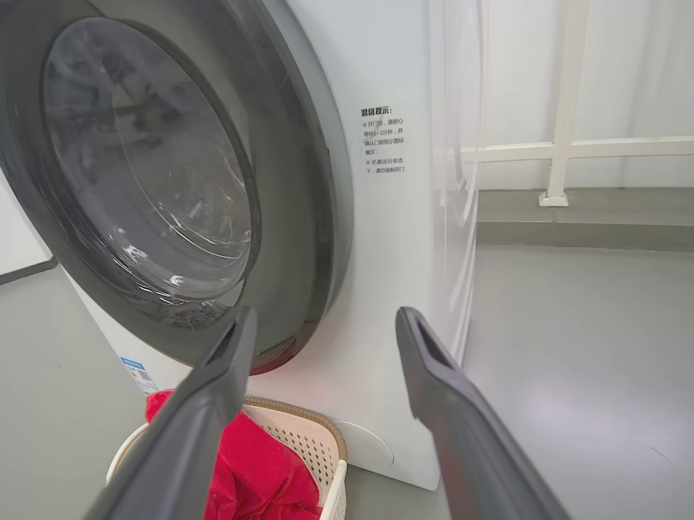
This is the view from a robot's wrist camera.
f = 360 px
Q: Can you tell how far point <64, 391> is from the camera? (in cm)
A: Approximately 76.9 cm.
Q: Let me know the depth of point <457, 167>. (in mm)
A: Approximately 349 mm.
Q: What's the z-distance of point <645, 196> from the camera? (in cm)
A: Its depth is about 102.5 cm.
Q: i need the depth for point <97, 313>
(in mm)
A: That's 578 mm.
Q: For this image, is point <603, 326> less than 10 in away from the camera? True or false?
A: False
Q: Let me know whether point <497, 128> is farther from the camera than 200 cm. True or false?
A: False
